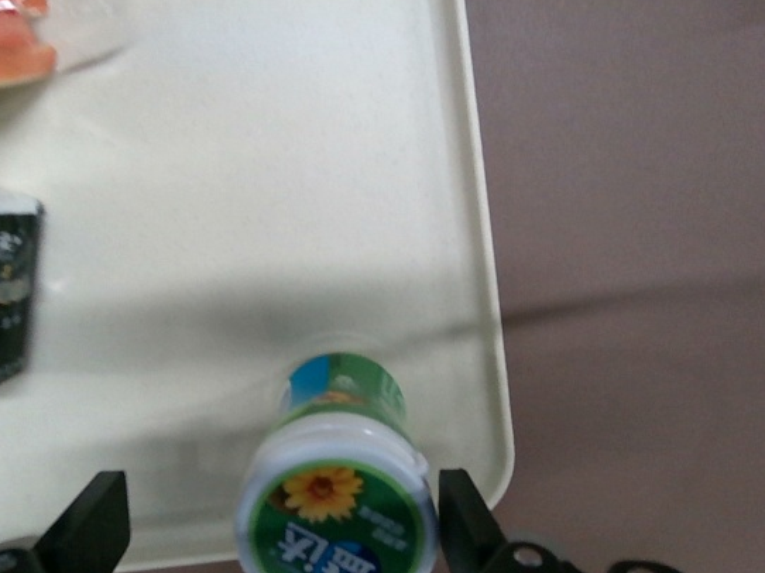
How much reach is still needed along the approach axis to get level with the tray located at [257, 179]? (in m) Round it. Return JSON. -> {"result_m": 0.06}
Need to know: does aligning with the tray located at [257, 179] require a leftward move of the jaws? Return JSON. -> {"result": true}
